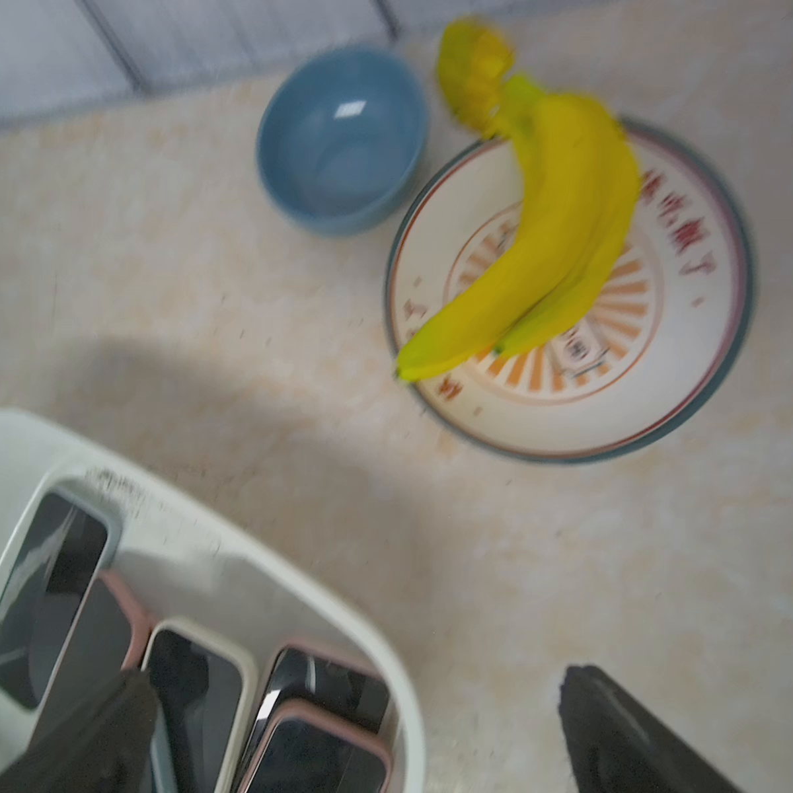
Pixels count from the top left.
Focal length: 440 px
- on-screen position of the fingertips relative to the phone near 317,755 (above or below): Above
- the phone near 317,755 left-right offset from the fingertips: Left 2.5 centimetres
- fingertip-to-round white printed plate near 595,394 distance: 22.3 centimetres
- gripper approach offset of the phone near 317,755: 8.1 centimetres
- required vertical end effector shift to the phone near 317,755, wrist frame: Down 18.2 centimetres
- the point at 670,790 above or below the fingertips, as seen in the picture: Below
